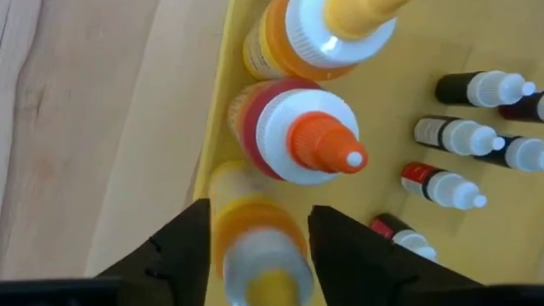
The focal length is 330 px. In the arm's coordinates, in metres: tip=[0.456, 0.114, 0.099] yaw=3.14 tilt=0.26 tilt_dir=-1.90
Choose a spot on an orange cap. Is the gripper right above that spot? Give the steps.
Orange cap: at (304, 137)
Where the gripper would land: (264, 215)
Error right in the picture ≈ 0.006 m
Error up in the picture ≈ 0.027 m
Picture right, in the arm's axes = (cos(yaw), sin(yaw)) = (cos(3.14), sin(3.14)) = (-1.000, 0.002)
Picture up, in the arm's axes = (-sin(yaw), cos(yaw)) = (-0.002, -1.000)
Move = error right × picture right + error up × picture up = 0.006 × (-1.000, 0.002) + 0.027 × (-0.002, -1.000) = (-0.006, -0.027) m
New position = tip + move = (0.456, 0.114) + (-0.006, -0.027) = (0.450, 0.087) m
Distance to move = √((-0.006)² + (-0.027)²) = 0.028 m
Lined up (within 0.02 m)? 0.028 ≥ 0.02, so no
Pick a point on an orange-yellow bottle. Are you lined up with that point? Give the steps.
Orange-yellow bottle: at (247, 231)
Where the gripper would land: (264, 215)
Error right in the picture ≈ -0.006 m
Error up in the picture ≈ -0.003 m
Picture right, in the arm's axes = (cos(yaw), sin(yaw)) = (cos(3.14), sin(3.14)) = (-1.000, 0.002)
Picture up, in the arm's axes = (-sin(yaw), cos(yaw)) = (-0.002, -1.000)
Move = error right × picture right + error up × picture up = -0.006 × (-1.000, 0.002) + (-0.003) × (-0.002, -1.000) = (0.006, 0.003) m
New position = tip + move = (0.456, 0.114) + (0.006, 0.003) = (0.462, 0.117) m
Distance to move = √(0.006² + 0.003²) = 0.007 m
Lined up (within 0.02 m)? 0.007 < 0.02, so yes
